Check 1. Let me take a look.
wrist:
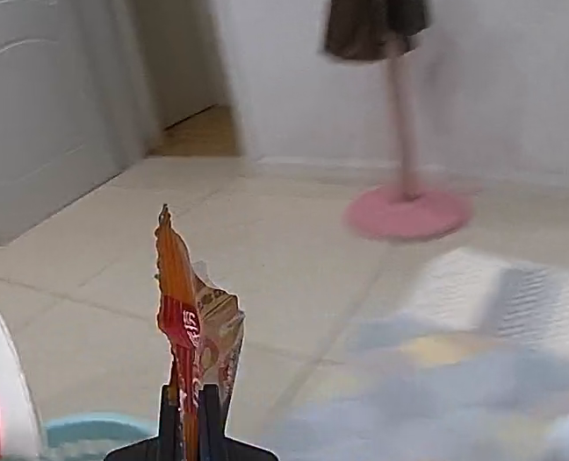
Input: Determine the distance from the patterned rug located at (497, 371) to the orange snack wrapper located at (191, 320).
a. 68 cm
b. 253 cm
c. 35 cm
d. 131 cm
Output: c
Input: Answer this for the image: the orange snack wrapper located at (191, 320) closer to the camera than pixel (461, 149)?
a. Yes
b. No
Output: a
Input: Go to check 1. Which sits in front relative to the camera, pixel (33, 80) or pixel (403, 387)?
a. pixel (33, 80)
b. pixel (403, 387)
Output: b
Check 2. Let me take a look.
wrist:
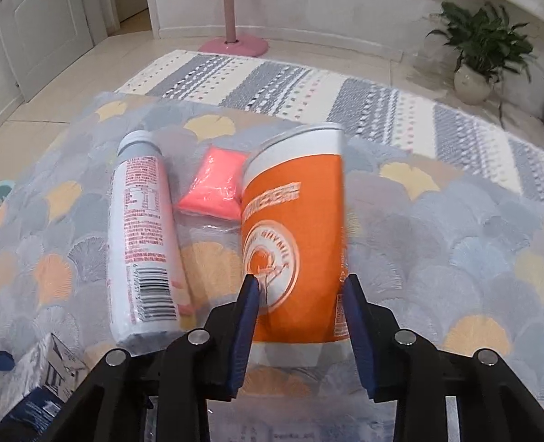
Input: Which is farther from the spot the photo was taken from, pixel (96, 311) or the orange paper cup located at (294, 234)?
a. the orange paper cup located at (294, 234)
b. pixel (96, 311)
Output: b
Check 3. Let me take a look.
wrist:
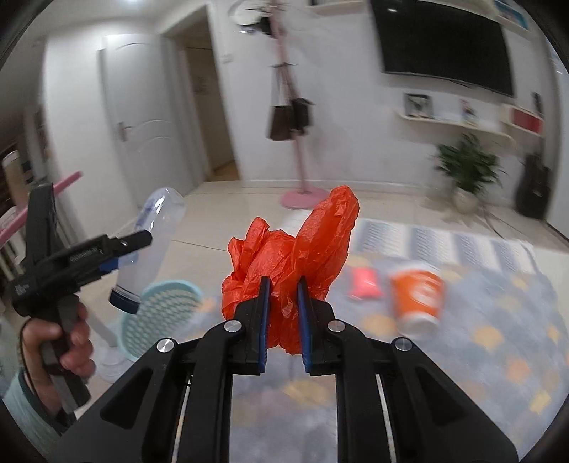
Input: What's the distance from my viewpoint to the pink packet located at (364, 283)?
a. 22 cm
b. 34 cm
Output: b
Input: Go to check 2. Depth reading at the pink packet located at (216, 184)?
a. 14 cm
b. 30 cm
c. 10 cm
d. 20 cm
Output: d
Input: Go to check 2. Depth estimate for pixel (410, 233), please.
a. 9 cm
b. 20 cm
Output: b
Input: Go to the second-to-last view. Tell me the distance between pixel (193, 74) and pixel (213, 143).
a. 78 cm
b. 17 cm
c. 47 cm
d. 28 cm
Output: b
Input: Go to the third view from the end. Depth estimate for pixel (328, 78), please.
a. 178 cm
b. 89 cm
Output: a
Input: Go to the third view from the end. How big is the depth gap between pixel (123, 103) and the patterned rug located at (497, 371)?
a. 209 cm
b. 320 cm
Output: a
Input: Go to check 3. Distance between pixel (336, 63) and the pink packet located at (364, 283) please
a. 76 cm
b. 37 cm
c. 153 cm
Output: c
